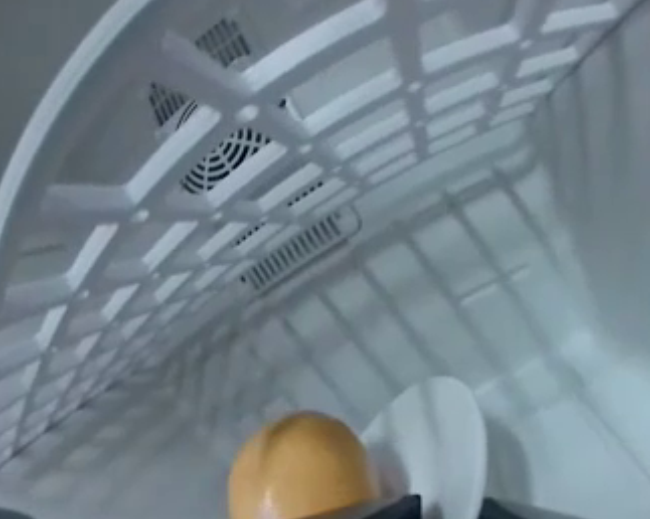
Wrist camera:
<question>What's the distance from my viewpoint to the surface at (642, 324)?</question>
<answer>That's 9.8cm.</answer>
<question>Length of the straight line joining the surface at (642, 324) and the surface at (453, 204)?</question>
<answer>Roughly 13.4cm.</answer>
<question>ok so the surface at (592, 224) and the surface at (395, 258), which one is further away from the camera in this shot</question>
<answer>The surface at (395, 258) is farther.</answer>
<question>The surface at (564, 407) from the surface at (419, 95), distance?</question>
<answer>Somewhere around 17.2cm.</answer>
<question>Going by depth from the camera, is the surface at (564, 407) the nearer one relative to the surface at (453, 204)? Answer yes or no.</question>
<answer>yes</answer>
